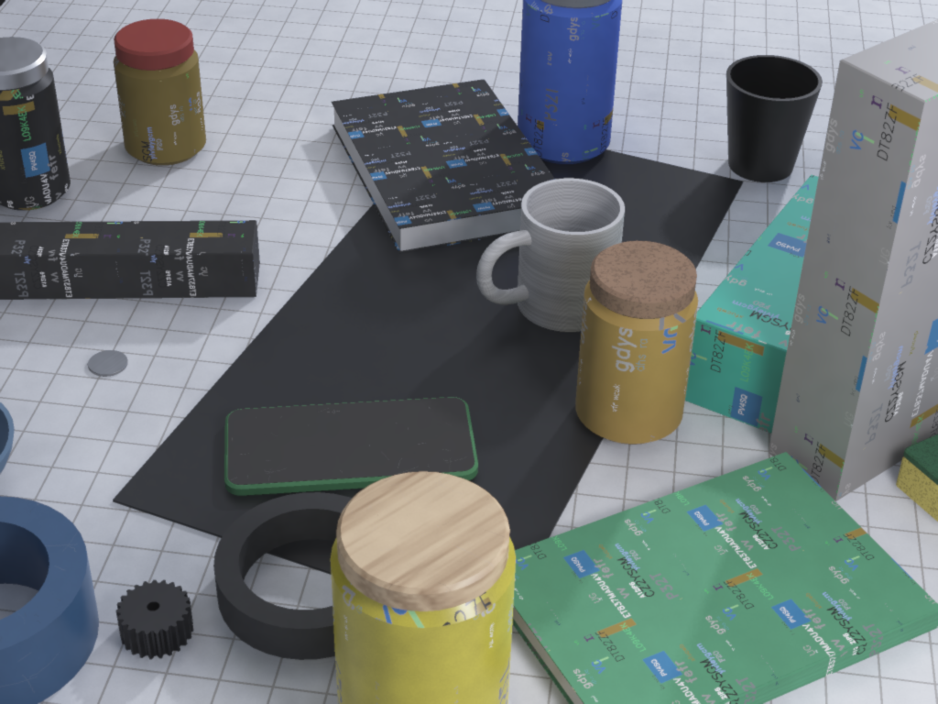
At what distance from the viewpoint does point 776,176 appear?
1212mm

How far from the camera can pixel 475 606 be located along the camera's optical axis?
719 millimetres

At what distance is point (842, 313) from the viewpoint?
2.853 ft

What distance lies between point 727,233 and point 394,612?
1.766ft

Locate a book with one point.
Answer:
(440,162)

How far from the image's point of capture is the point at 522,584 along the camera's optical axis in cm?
85.5

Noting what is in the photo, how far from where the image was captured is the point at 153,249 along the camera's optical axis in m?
1.062

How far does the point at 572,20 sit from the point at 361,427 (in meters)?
0.367

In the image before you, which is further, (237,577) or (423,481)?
(237,577)

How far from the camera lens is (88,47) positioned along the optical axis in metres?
1.368

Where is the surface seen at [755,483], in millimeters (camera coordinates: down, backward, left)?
(77, -921, -167)

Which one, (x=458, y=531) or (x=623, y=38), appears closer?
(x=458, y=531)

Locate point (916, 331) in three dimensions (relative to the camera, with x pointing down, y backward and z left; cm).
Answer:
(-1.2, -88.8, -25.2)

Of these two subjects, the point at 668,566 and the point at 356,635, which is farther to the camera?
the point at 668,566

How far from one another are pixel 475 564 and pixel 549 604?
5.47 inches

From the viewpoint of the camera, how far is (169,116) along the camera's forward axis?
118.6cm

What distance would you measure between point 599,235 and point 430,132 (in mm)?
251

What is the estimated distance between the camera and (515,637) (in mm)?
847

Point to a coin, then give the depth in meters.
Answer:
(107, 363), 1.022 meters
